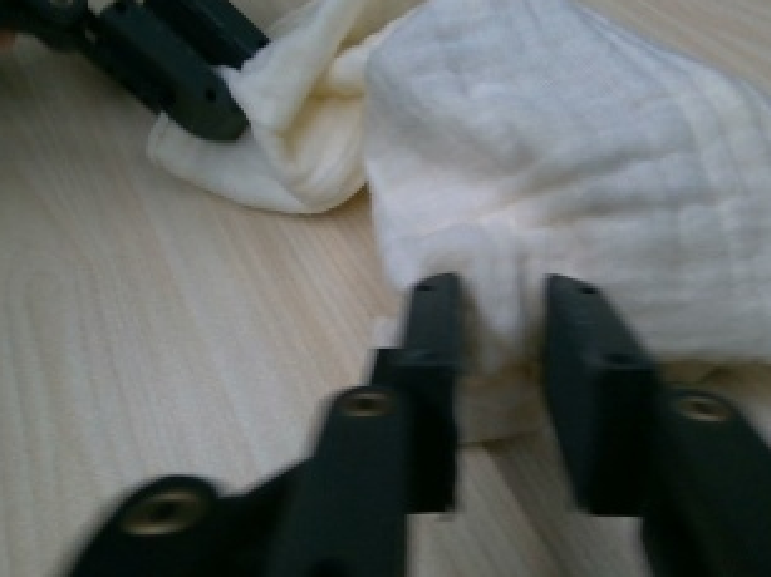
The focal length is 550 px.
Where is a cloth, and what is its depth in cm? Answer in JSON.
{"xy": [571, 154], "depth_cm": 9.8}
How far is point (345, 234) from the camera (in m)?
0.154
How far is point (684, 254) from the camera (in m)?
0.096
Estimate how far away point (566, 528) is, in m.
0.110
